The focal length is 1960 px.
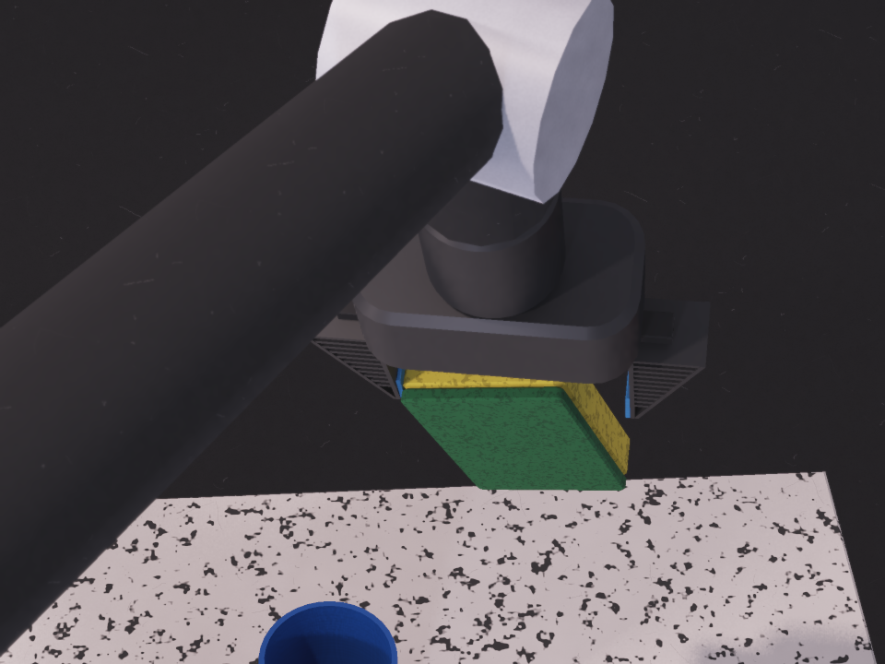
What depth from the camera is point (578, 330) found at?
67.6 cm

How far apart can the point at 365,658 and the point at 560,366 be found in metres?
0.412

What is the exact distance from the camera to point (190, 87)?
283.0cm

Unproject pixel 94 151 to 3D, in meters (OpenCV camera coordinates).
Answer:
(-0.485, -0.251, 2.729)

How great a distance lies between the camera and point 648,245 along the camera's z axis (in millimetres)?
2630

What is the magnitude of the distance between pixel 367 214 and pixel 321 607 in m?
0.602

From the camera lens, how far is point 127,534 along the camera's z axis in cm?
121.1

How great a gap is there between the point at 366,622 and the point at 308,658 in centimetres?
5.1

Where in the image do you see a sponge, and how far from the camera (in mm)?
(521, 431), 809 mm

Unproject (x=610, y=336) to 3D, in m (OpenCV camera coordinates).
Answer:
(0.058, 0.001, 0.677)

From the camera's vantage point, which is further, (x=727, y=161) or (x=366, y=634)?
(x=727, y=161)

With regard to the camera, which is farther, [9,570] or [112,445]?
[112,445]

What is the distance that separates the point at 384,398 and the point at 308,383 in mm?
99

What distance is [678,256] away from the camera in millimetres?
2617

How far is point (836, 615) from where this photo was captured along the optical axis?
3.883 feet

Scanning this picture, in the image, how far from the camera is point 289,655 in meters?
1.062

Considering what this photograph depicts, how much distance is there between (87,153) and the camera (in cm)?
272.6

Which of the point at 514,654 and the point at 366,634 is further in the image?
the point at 514,654
